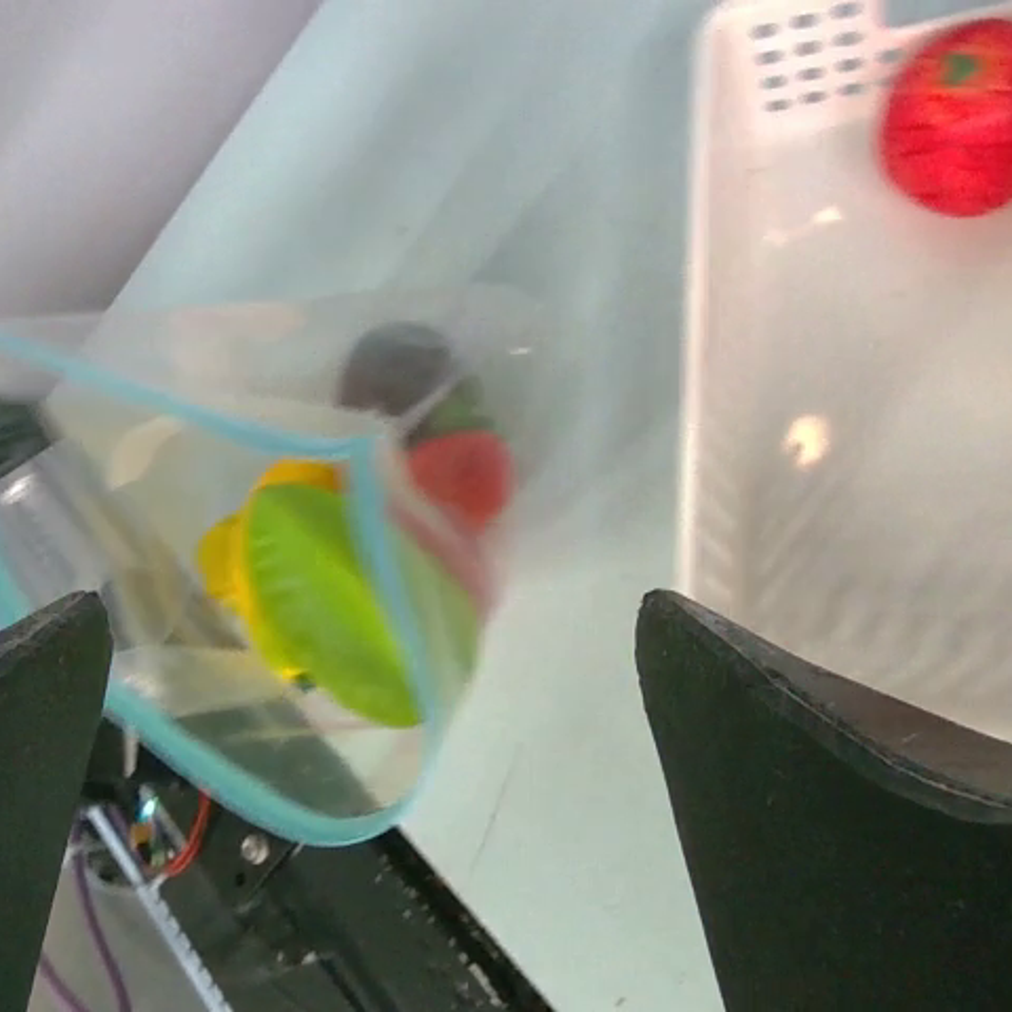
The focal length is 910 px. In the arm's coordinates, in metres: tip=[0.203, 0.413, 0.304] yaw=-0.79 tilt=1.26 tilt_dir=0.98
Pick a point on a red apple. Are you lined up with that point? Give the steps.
Red apple: pixel (983, 85)
Where the gripper would land, going straight down: (721, 730)
Error right in the image ≈ 0.130 m
Error up in the image ≈ 0.216 m
Image right, in the arm's axes = (cos(yaw), sin(yaw)) = (cos(-0.79), sin(-0.79)) = (0.704, -0.710)
Image up, in the arm's axes = (-sin(yaw), cos(yaw)) = (0.710, 0.704)
Move = error right · image right + error up · image up = 0.130 · (0.704, -0.710) + 0.216 · (0.710, 0.704) = (0.245, 0.060) m
Target = tip + move = (0.203, 0.413) + (0.245, 0.060) = (0.448, 0.473) m
Length of the move = √(0.245² + 0.060²) = 0.252 m
Lined up (within 0.02 m)? 0.252 ≥ 0.02, so no
